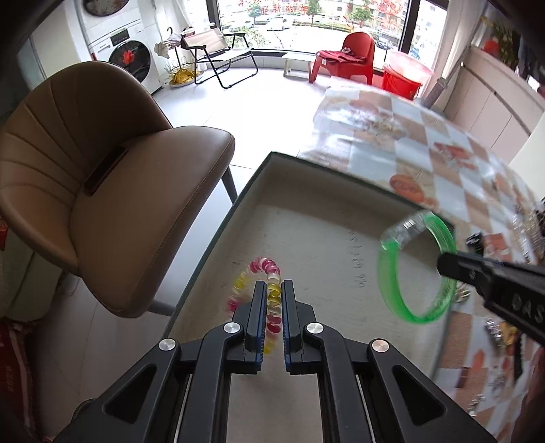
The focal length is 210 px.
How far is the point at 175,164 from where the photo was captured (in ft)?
1.344

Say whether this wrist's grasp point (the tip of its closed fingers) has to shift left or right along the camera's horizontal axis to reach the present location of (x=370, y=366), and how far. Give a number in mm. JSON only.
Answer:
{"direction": "right", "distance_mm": 34}

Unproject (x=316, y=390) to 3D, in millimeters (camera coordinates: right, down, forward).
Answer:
(33, 125, 131)

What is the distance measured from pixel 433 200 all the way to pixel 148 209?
47.8cm

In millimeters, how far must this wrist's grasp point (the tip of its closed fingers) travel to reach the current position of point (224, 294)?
58

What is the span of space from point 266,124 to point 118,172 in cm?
95.1

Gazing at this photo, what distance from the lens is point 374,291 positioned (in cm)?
16.5

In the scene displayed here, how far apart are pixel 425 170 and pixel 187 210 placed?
40.9cm

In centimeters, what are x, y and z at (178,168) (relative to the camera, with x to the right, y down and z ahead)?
(-20.8, -13.8, 40.4)

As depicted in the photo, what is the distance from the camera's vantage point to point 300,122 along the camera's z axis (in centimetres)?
115.2

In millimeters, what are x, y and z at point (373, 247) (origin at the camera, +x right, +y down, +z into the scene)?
(93, 14, 183)

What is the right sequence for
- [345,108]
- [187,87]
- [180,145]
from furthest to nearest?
[187,87], [180,145], [345,108]

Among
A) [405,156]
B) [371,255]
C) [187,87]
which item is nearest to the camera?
[371,255]

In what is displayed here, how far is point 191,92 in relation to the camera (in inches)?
56.16

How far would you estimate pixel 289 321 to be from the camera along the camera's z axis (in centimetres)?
8.3

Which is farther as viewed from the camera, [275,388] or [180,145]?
[180,145]

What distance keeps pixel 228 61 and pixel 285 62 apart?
0.491m

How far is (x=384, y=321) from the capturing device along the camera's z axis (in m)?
0.153

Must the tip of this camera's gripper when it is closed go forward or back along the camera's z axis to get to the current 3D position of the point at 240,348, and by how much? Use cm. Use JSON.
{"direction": "back", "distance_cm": 5.9}

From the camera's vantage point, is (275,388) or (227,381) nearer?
(227,381)

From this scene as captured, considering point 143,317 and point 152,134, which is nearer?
point 152,134

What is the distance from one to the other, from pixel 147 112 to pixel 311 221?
553 millimetres

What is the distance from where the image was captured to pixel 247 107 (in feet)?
4.066

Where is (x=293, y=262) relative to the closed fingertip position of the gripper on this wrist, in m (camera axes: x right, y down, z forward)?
(0.016, -0.009, 0.049)

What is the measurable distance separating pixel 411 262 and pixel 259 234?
0.153 m

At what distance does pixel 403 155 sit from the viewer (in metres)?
0.246

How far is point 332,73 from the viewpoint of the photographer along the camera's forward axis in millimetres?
1128
